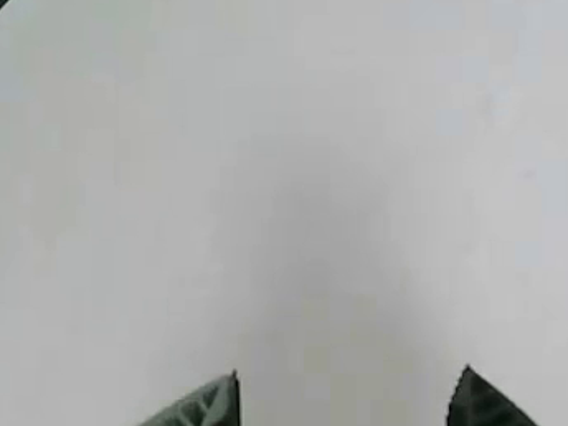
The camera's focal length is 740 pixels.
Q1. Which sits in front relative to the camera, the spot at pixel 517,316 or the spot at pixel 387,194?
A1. The spot at pixel 517,316

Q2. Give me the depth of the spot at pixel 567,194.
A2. 216 mm

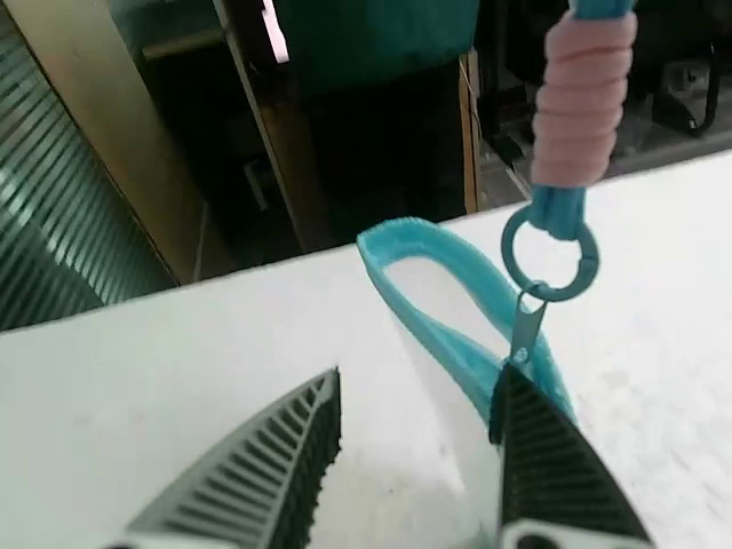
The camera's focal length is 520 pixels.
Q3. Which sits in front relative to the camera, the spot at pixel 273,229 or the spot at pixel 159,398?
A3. The spot at pixel 159,398

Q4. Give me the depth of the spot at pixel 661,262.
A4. 412 mm

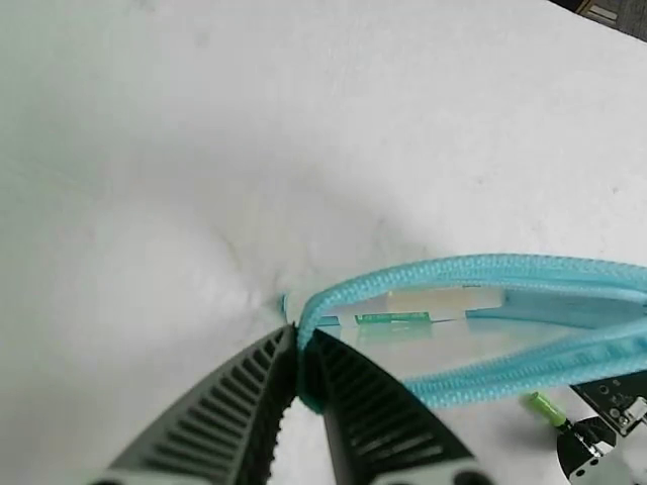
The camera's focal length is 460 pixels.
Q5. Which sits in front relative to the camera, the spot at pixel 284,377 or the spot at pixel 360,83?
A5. The spot at pixel 284,377

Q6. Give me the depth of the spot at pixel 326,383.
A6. 110 mm

